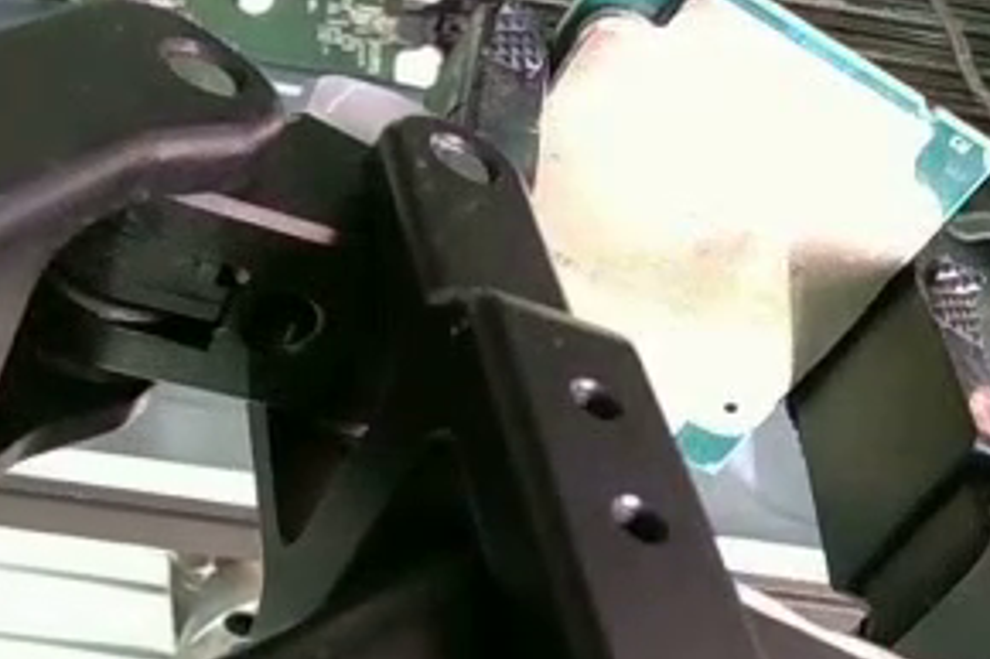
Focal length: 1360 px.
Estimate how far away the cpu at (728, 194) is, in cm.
15.0
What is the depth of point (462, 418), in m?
0.092
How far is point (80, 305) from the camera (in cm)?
11.1
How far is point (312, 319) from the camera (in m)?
0.116
